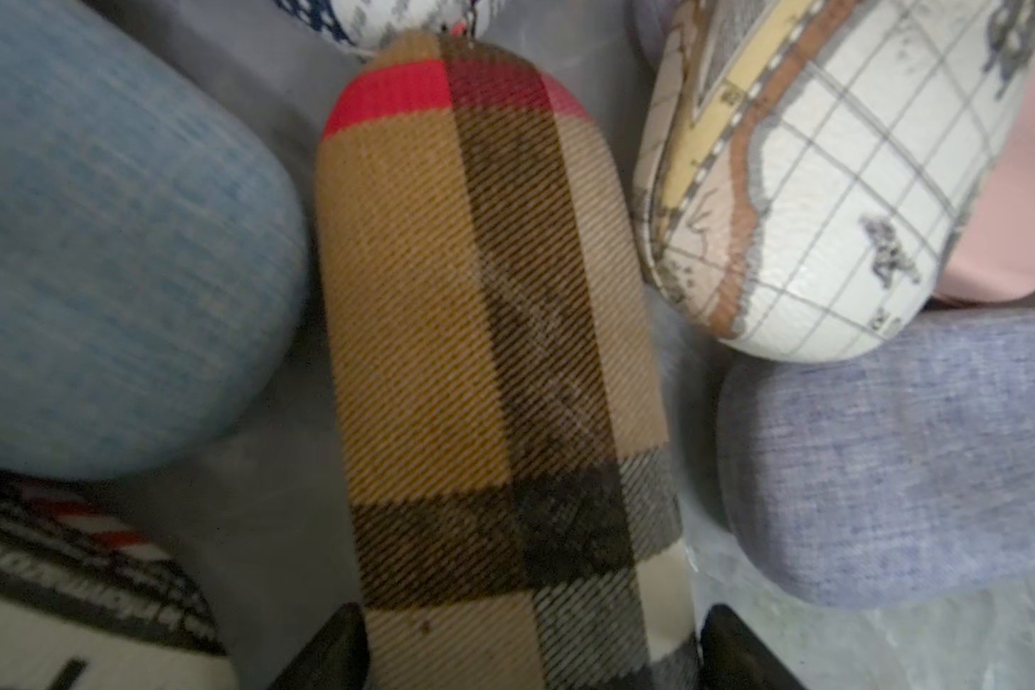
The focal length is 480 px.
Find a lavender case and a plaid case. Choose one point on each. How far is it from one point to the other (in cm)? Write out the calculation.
Lavender case: pixel (945, 453), depth: about 10.9 cm
Plaid case: pixel (486, 325), depth: about 7.5 cm
Gap in the image plane: about 10.5 cm
Depth gap = 10.9 - 7.5 = 3.4 cm
Distance = sqrt(gap in the image plane^2 + depth gap^2) = sqrt(10.5^2 + 3.4^2) = 11.0 cm
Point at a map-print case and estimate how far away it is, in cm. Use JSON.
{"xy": [804, 186], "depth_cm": 7.9}
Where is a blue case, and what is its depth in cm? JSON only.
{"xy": [58, 237], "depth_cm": 6.3}
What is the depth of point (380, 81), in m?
0.08
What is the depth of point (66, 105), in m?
0.06
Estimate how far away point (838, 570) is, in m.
0.10
